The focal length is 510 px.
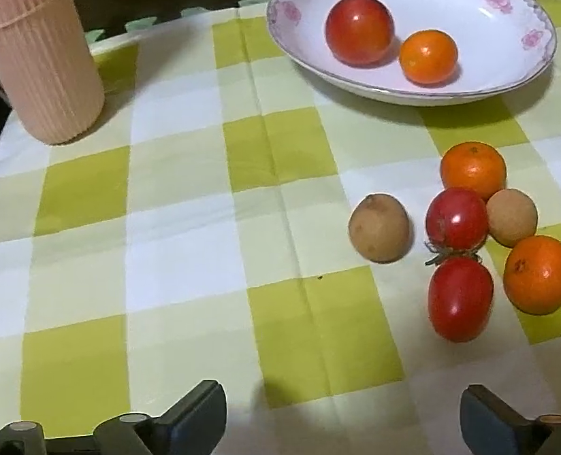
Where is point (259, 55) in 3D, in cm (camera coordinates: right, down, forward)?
(-1.6, -11.9, 33.7)

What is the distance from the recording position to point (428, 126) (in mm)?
281

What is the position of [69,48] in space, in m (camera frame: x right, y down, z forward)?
(-0.125, -0.105, 0.266)

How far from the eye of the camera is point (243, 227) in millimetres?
249

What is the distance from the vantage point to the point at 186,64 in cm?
34.1

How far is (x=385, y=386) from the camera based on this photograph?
192 millimetres

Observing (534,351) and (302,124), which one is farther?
(302,124)

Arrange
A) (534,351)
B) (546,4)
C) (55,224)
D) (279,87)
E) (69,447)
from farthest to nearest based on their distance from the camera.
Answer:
(546,4) → (279,87) → (55,224) → (534,351) → (69,447)

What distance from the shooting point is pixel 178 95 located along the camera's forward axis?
12.64 inches

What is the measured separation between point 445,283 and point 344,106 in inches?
5.60

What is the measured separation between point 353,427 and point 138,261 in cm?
12.9

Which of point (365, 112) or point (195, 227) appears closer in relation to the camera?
point (195, 227)

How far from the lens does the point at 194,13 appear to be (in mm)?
383

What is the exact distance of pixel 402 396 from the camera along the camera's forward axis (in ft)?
0.619

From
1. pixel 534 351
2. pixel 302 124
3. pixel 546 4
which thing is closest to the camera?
pixel 534 351

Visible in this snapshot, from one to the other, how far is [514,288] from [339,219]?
0.294ft

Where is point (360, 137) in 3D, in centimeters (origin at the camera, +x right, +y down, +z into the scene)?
(4.4, -5.1, 28.0)

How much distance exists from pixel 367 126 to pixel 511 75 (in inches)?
3.90

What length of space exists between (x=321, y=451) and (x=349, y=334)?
2.02 inches

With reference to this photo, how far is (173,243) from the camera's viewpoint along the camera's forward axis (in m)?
0.247

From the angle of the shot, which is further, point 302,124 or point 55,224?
point 302,124

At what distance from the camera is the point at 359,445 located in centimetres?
17.8

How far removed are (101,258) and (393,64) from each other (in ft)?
0.683
